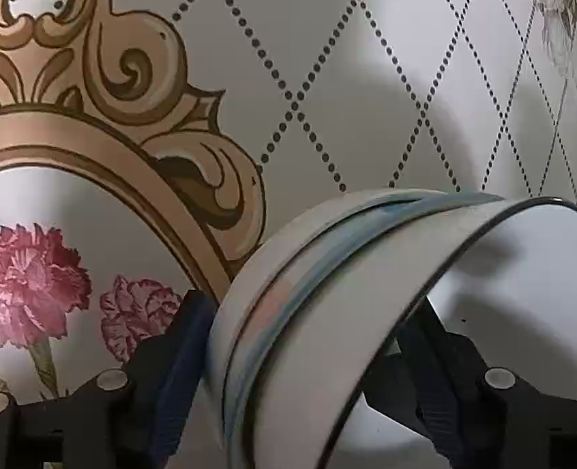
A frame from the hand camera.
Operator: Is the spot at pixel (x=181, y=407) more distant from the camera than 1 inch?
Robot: Yep.
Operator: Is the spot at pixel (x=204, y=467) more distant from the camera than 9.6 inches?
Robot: Nope.
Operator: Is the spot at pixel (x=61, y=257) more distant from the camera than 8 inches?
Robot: Nope.
